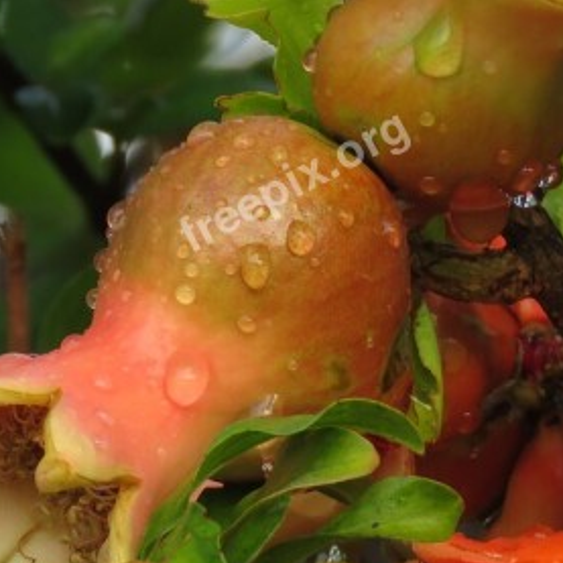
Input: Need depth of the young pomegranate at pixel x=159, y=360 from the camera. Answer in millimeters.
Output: ~312 millimetres
